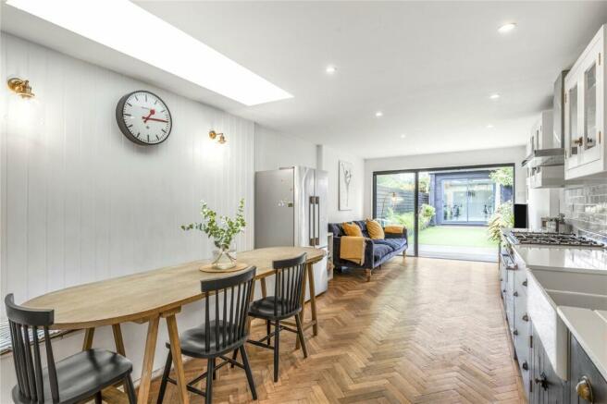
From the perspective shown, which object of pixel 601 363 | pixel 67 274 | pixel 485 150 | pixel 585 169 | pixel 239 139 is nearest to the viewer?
pixel 601 363

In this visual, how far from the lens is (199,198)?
10.6 ft

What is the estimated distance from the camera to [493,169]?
643cm

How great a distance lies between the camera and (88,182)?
2.29 metres

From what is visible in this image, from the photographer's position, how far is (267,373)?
2.37m

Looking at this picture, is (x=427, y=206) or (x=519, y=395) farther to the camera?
(x=427, y=206)

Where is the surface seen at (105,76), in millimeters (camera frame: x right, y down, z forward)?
(-1596, -1012, 2402)

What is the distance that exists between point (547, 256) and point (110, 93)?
345 centimetres

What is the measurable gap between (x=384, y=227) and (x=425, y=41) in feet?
17.7

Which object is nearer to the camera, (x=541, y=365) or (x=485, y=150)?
(x=541, y=365)

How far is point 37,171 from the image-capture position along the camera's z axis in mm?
2016

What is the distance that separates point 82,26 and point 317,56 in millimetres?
1615

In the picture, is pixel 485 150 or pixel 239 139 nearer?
pixel 239 139

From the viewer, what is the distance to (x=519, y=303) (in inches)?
87.2

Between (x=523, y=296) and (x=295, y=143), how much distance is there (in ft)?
12.9

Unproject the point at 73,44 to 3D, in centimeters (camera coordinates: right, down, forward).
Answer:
(-158, -108, 206)

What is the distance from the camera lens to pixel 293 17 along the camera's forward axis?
5.98ft

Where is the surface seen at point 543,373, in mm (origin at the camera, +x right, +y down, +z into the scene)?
(1148, 818, 1428)

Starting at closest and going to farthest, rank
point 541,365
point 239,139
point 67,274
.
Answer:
point 541,365, point 67,274, point 239,139

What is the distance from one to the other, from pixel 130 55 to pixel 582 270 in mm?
3212

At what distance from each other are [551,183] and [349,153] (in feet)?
14.5

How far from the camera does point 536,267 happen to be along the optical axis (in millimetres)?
1710

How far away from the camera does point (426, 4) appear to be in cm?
169
